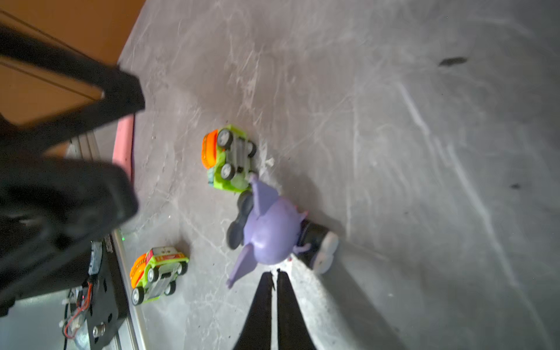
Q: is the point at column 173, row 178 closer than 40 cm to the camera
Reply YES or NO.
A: YES
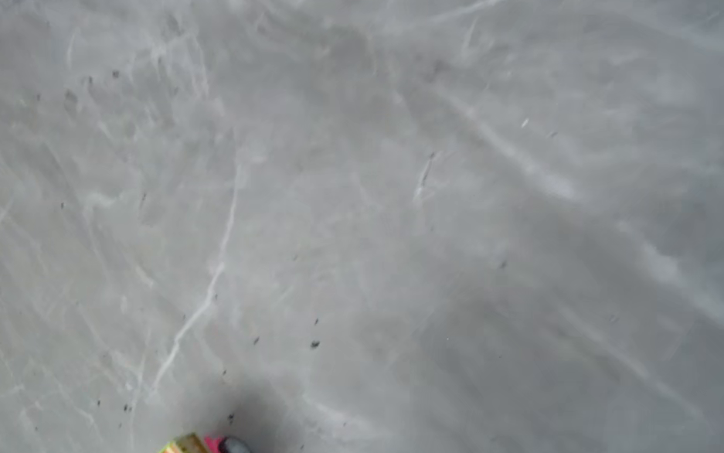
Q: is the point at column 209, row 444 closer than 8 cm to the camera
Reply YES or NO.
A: NO
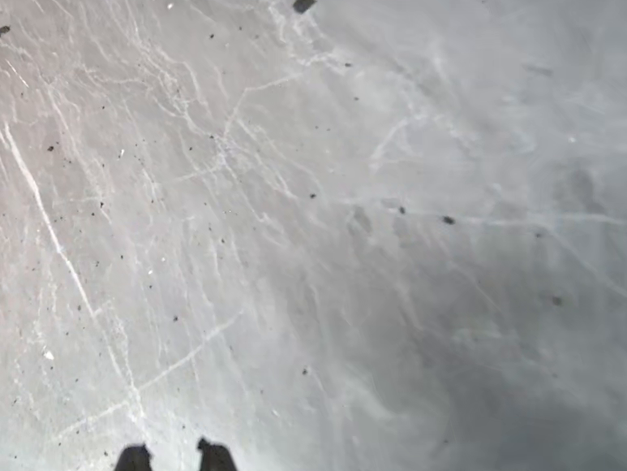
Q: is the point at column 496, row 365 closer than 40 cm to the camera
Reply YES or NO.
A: YES
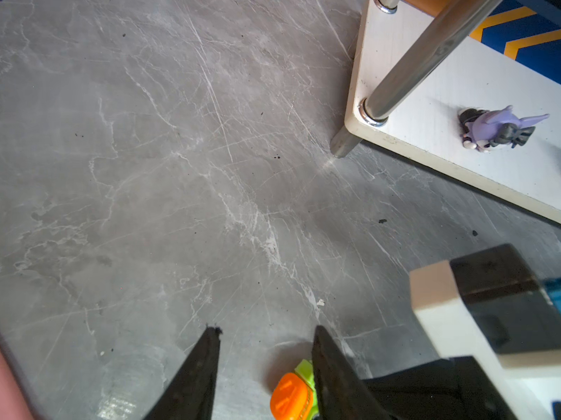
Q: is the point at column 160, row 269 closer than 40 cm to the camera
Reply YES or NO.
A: YES
